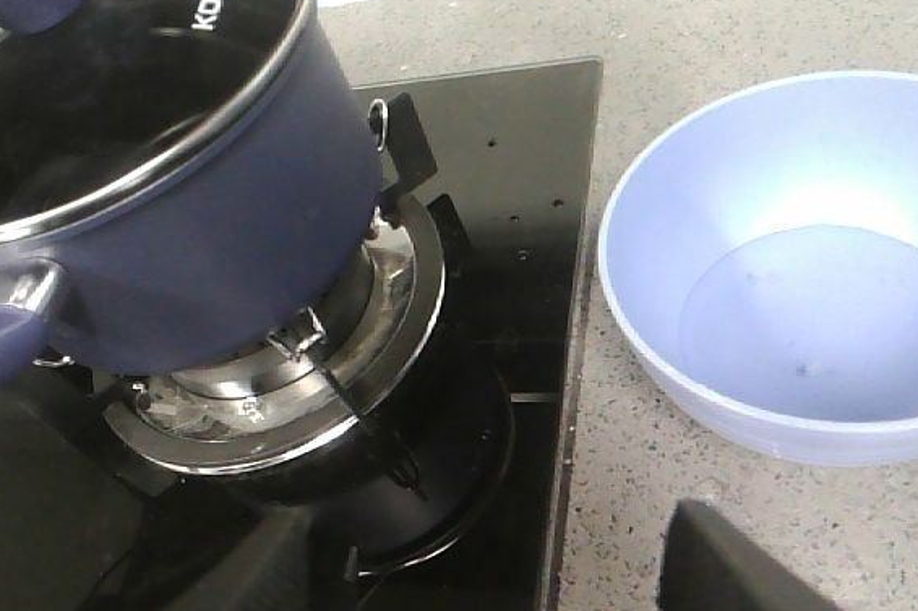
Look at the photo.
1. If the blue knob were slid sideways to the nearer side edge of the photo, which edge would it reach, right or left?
left
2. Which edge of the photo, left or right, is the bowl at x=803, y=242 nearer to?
right
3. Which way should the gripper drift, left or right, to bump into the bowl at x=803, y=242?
right
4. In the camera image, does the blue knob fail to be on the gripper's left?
no
